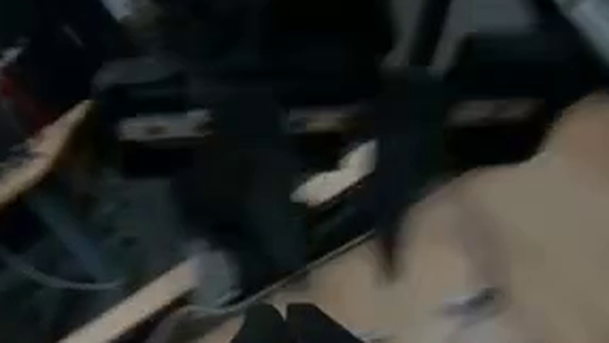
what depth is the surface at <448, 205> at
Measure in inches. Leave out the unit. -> 26.2
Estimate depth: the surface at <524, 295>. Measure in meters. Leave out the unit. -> 0.517
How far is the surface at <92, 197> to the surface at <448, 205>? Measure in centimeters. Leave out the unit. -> 316.9
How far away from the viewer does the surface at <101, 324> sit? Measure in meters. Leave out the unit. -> 0.854
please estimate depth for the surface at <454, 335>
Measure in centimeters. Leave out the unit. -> 52.1
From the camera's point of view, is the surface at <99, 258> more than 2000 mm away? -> yes
